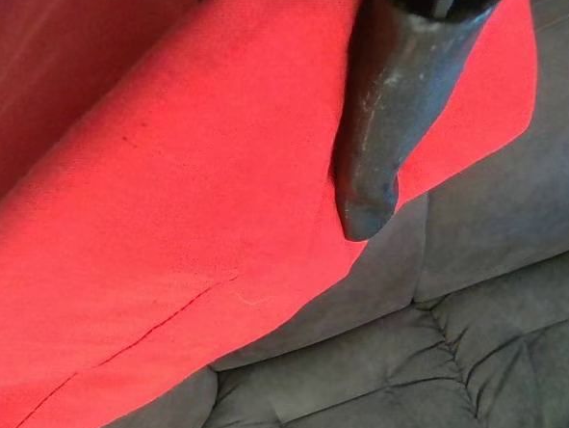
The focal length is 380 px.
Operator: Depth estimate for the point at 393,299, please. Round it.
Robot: 30 in.
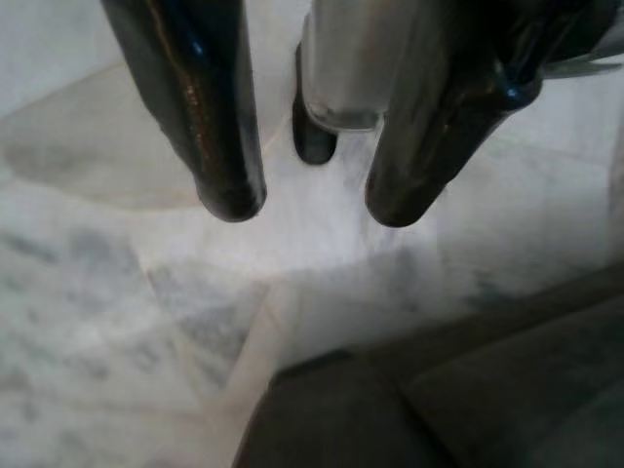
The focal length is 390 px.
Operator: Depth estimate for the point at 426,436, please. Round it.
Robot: 13 in.
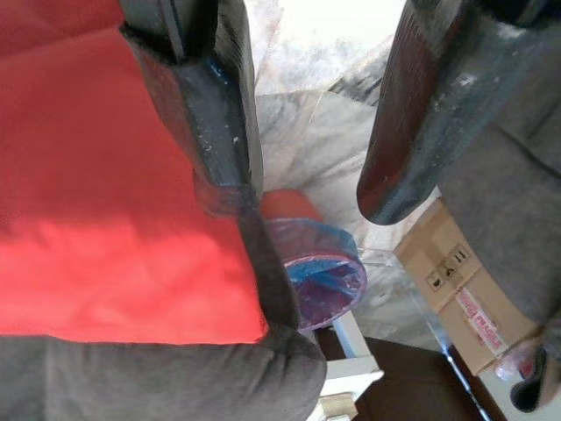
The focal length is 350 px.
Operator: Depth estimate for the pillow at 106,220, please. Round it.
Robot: 9 in.
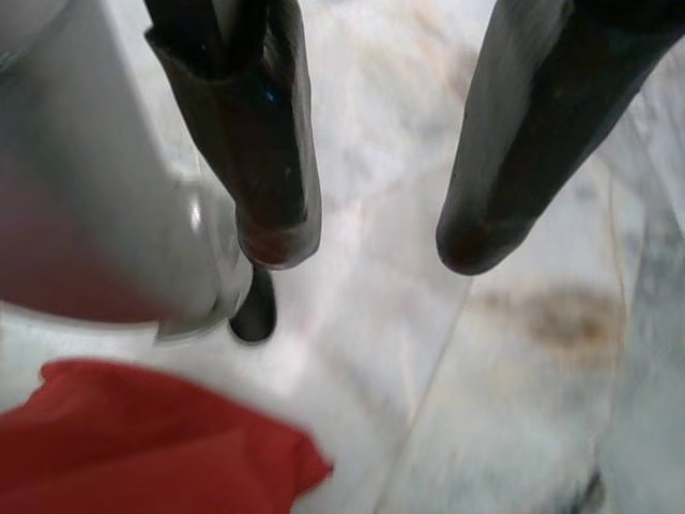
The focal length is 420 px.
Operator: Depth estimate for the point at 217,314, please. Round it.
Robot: 12 in.
